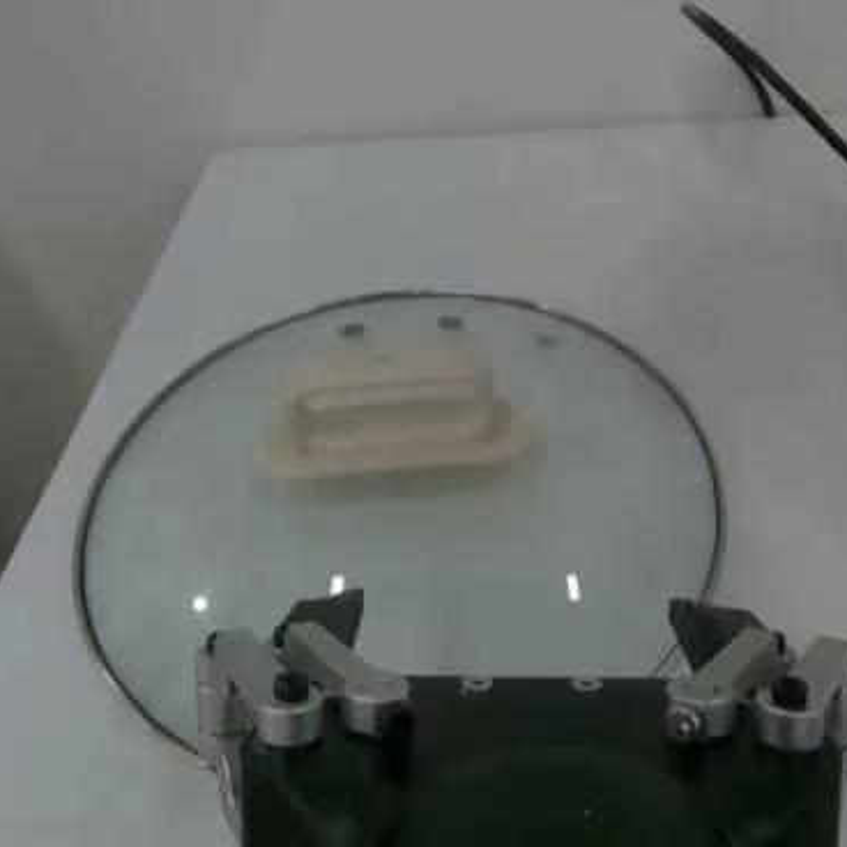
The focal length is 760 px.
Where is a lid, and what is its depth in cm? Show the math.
Position in the image: (424, 447)
Edges: (77, 553), (709, 453)
Span in pixels = sqrt((709 - 77)**2 + (553 - 453)**2) = 640 px
Physical span ~ 28.4 cm
Distance = focal length * physical span / span in pixels = 760 * 28.4 / 640 = 33.7 cm
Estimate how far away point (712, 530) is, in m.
0.32
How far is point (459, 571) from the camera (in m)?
0.31
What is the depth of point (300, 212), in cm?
53.2
